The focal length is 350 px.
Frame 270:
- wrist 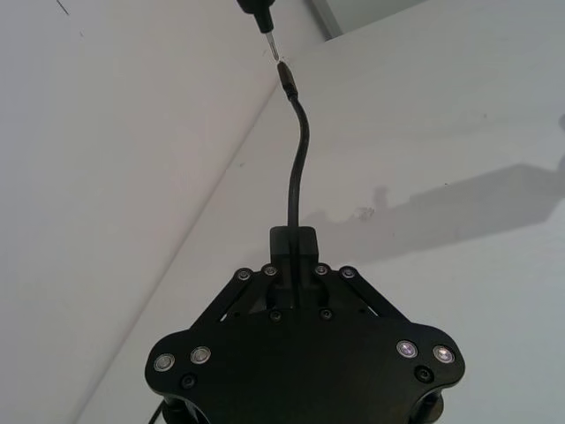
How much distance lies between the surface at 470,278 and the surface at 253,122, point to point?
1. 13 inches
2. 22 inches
2
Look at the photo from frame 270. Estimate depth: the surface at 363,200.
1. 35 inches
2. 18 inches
2
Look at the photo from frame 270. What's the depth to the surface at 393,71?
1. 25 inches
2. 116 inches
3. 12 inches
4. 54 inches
1
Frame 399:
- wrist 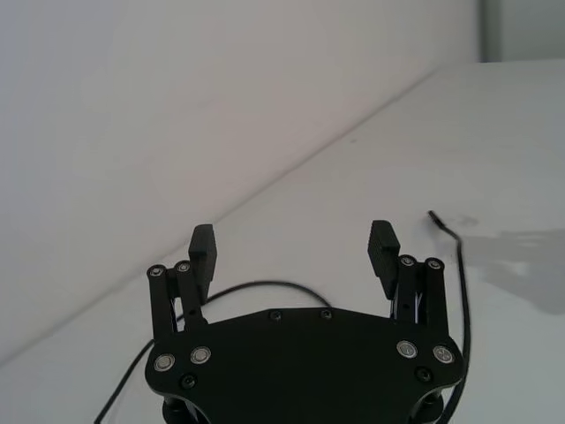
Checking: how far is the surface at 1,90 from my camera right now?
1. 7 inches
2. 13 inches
2
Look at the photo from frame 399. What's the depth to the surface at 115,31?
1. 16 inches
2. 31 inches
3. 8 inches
1
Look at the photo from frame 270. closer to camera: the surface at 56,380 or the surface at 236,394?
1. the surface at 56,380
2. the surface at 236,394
2
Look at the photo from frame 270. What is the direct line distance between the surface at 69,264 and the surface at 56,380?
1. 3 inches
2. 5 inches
2
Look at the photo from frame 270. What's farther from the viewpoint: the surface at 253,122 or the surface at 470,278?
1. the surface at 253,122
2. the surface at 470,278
1
